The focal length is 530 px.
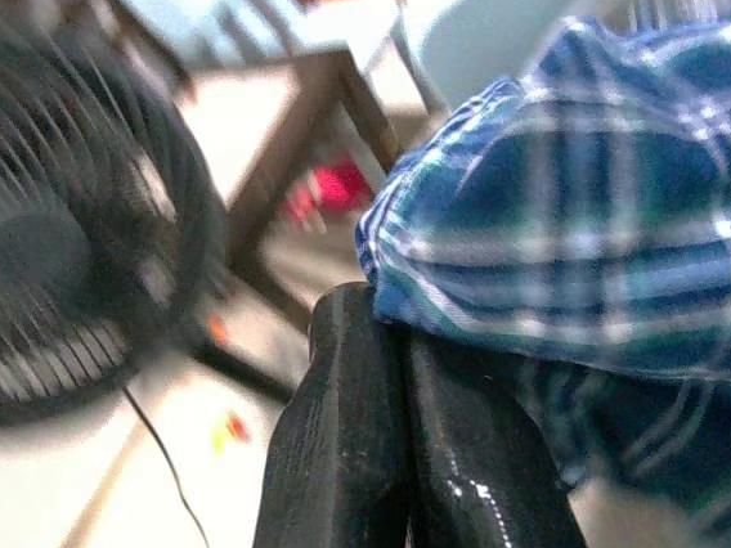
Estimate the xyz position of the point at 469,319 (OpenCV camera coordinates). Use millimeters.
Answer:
(14, 6, 72)

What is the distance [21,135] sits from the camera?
0.322m

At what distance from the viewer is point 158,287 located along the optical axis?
0.392 metres

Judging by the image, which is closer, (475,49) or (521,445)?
(521,445)

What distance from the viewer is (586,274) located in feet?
0.239

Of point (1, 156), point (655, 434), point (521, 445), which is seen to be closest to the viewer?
point (521, 445)

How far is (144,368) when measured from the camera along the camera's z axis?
388 mm

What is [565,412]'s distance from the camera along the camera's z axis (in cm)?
8.5

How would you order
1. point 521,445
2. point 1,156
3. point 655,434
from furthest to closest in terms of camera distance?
point 1,156
point 655,434
point 521,445

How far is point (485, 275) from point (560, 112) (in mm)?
25

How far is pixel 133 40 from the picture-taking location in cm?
95.1

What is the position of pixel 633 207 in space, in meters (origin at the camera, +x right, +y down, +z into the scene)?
(0.037, -0.009, 0.073)

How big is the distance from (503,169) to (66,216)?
0.362 metres

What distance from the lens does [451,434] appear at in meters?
0.060

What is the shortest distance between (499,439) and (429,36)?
1.172 feet

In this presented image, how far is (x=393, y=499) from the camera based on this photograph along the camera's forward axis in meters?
0.057

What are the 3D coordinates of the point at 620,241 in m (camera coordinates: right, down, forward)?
(0.035, -0.005, 0.073)

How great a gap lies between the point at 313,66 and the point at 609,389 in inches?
32.58

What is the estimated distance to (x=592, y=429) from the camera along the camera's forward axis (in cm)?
8.8

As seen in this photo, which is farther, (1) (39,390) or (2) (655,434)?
(1) (39,390)

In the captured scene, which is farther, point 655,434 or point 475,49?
point 475,49

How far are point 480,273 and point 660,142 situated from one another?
0.102 ft

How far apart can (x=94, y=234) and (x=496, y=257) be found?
362 millimetres
